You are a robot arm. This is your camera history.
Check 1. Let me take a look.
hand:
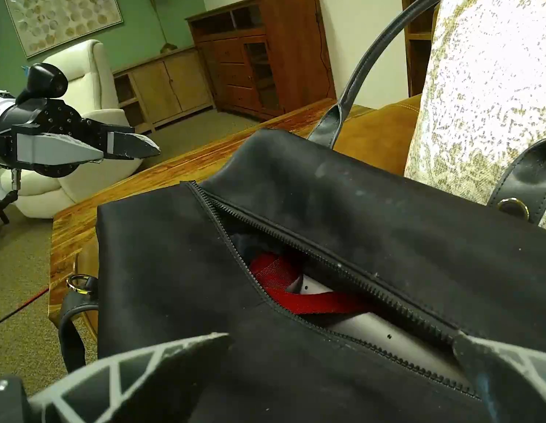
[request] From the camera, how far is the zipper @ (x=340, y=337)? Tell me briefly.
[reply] About 17.9 centimetres from the camera.
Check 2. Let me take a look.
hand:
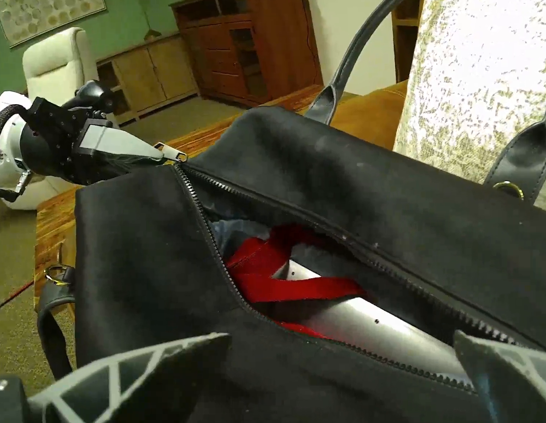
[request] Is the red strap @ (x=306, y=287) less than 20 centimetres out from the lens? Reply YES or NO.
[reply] NO
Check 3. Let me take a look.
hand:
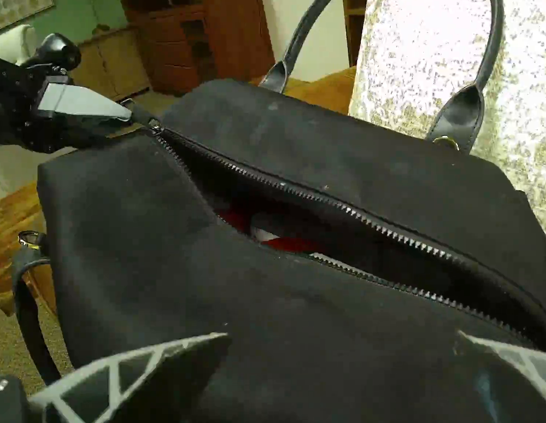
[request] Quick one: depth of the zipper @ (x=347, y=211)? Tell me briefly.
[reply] Depth: 20.1 centimetres.
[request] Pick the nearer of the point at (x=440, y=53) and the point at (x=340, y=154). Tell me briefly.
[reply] The point at (x=340, y=154), it seems.
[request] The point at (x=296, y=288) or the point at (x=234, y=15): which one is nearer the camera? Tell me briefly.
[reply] The point at (x=296, y=288), I think.
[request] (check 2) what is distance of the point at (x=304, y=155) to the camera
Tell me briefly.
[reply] About 25.2 centimetres.
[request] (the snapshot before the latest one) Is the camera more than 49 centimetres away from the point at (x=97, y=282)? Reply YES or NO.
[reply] NO
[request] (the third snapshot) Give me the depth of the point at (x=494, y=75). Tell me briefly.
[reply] 25.7 centimetres, roughly.
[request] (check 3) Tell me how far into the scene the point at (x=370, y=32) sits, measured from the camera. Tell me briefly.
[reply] About 41.6 centimetres.
